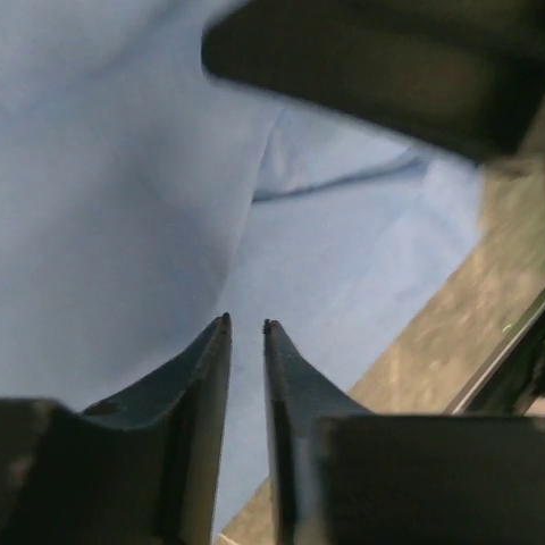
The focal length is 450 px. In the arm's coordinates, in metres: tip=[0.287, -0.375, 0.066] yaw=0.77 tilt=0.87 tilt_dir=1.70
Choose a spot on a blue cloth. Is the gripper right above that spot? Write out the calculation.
Blue cloth: pixel (102, 195)
Going straight down, the gripper lands at: (179, 293)
Gap right in the image ≈ -0.033 m
Gap up in the image ≈ 0.043 m
Image right, in the arm's axes = (cos(yaw), sin(yaw)) = (cos(0.77), sin(0.77)) = (0.718, 0.696)
Image up, in the arm's axes = (-sin(yaw), cos(yaw)) = (-0.696, 0.718)
Move = gap right · image right + gap up · image up = -0.033 · (0.718, 0.696) + 0.043 · (-0.696, 0.718) = (-0.054, 0.008) m
Goal = tip + move = (0.287, -0.375) + (-0.054, 0.008) = (0.233, -0.367) m
Length of the move = √((-0.054)² + 0.008²) = 0.055 m
Lined up (within 0.02 m)? 0.055 ≥ 0.02, so no
